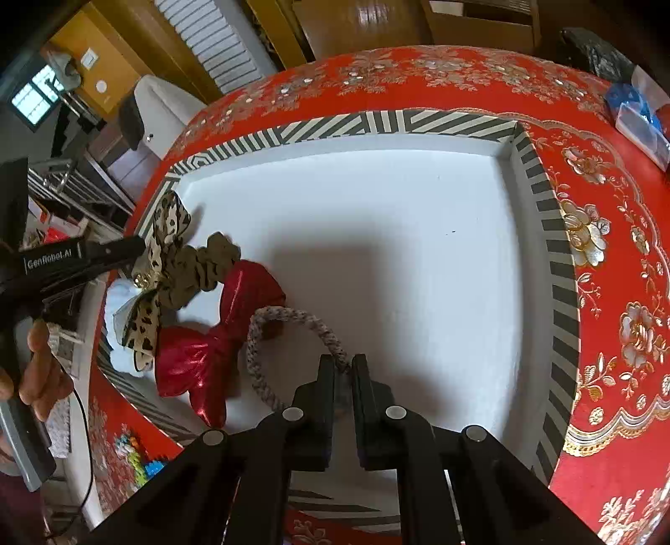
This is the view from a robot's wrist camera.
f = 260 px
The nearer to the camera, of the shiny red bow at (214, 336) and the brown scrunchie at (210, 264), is the shiny red bow.
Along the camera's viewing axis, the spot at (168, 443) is 149 mm out.
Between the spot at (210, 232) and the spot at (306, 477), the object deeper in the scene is the spot at (210, 232).
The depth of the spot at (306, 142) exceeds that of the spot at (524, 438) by 95 mm.
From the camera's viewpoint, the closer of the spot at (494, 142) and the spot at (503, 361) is the spot at (503, 361).
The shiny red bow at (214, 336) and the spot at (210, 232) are 106 mm apart.
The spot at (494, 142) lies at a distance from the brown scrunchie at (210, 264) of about 218 mm.
